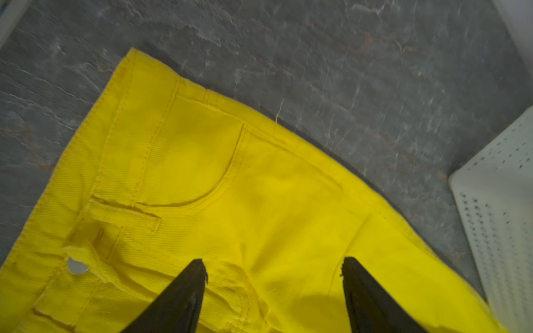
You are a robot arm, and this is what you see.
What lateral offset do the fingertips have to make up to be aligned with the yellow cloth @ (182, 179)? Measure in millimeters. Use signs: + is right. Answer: -75
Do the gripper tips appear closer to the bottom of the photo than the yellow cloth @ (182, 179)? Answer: Yes.
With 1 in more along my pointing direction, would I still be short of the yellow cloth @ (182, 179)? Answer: Yes.
